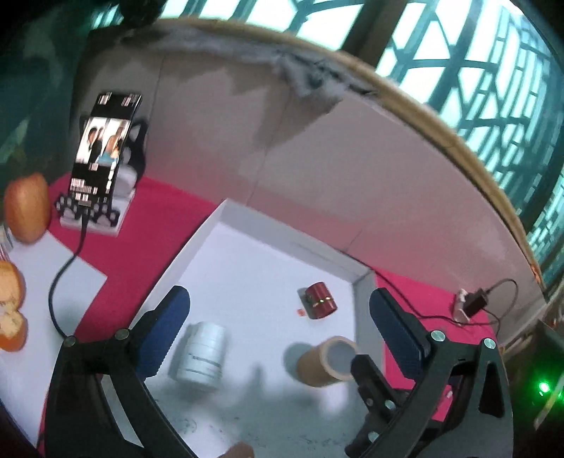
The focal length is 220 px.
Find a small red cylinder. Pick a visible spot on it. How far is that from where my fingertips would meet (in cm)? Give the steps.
Where the fingertips would meet: pixel (278, 287), depth ≈ 13.1 cm
Small red cylinder: pixel (318, 296), depth ≈ 26.0 cm
Ahead = object depth − fingertip depth = 26.0 − 13.1 = 12.9 cm
Right of the fingertips ≈ 4.9 cm
Down from the fingertips ≈ 4.7 cm
Total distance = √(ahead² + right² + down²) = √(12.9² + 4.9² + 4.7²) = 14.6 cm
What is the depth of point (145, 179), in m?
0.316
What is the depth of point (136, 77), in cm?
21.6
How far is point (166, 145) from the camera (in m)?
0.289
